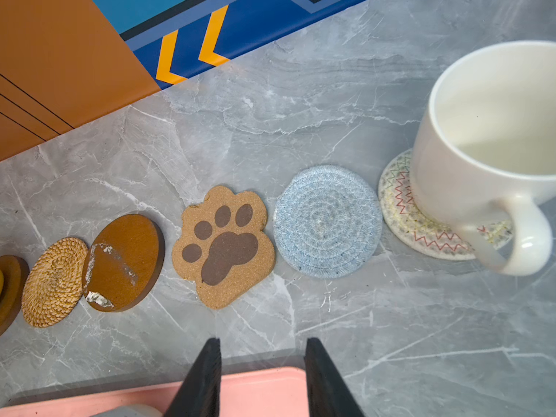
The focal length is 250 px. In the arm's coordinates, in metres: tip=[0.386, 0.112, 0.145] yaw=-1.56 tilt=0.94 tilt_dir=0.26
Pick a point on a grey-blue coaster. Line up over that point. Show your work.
Grey-blue coaster: at (327, 221)
Going straight down, the gripper lands at: (313, 339)
Gap right in the picture ≈ 0.023 m
Gap up in the picture ≈ 0.096 m
Picture right, in the arm's axes = (cos(yaw), sin(yaw)) = (cos(-1.56), sin(-1.56)) = (0.011, -1.000)
Picture up, in the arm's axes = (-sin(yaw), cos(yaw)) = (1.000, 0.011)
Move = gap right × picture right + gap up × picture up = 0.023 × (0.011, -1.000) + 0.096 × (1.000, 0.011) = (0.096, -0.022) m
Target = tip + move = (0.386, 0.112) + (0.096, -0.022) = (0.482, 0.090) m
Length of the move = √(0.096² + (-0.022)²) = 0.098 m
Lined up to begin with (within 0.02 m)? 0.098 ≥ 0.02, so no
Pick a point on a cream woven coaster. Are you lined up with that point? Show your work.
Cream woven coaster: at (401, 210)
Going straight down, the gripper lands at: (313, 339)
Gap right in the picture ≈ 0.089 m
Gap up in the picture ≈ 0.097 m
Picture right, in the arm's axes = (cos(yaw), sin(yaw)) = (cos(-1.56), sin(-1.56)) = (0.011, -1.000)
Picture up, in the arm's axes = (-sin(yaw), cos(yaw)) = (1.000, 0.011)
Move = gap right × picture right + gap up × picture up = 0.089 × (0.011, -1.000) + 0.097 × (1.000, 0.011) = (0.098, -0.088) m
Target = tip + move = (0.386, 0.112) + (0.098, -0.088) = (0.484, 0.024) m
Length of the move = √(0.098² + (-0.088)²) = 0.132 m
Lined up (within 0.02 m)? 0.132 ≥ 0.02, so no
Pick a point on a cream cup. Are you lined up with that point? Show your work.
Cream cup: at (515, 127)
Going straight down, the gripper lands at: (313, 339)
Gap right in the picture ≈ 0.155 m
Gap up in the picture ≈ 0.120 m
Picture right, in the arm's axes = (cos(yaw), sin(yaw)) = (cos(-1.56), sin(-1.56)) = (0.011, -1.000)
Picture up, in the arm's axes = (-sin(yaw), cos(yaw)) = (1.000, 0.011)
Move = gap right × picture right + gap up × picture up = 0.155 × (0.011, -1.000) + 0.120 × (1.000, 0.011) = (0.122, -0.154) m
Target = tip + move = (0.386, 0.112) + (0.122, -0.154) = (0.508, -0.042) m
Length of the move = √(0.122² + (-0.154)²) = 0.196 m
Lined up (within 0.02 m)? 0.196 ≥ 0.02, so no
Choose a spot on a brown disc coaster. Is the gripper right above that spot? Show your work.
Brown disc coaster: at (7, 297)
Going straight down, the gripper lands at: (313, 339)
Gap right in the picture ≈ -0.395 m
Gap up in the picture ≈ 0.046 m
Picture right, in the arm's axes = (cos(yaw), sin(yaw)) = (cos(-1.56), sin(-1.56)) = (0.011, -1.000)
Picture up, in the arm's axes = (-sin(yaw), cos(yaw)) = (1.000, 0.011)
Move = gap right × picture right + gap up × picture up = -0.395 × (0.011, -1.000) + 0.046 × (1.000, 0.011) = (0.042, 0.396) m
Target = tip + move = (0.386, 0.112) + (0.042, 0.396) = (0.428, 0.508) m
Length of the move = √(0.042² + 0.396²) = 0.398 m
Lined up (within 0.02 m)? 0.398 ≥ 0.02, so no
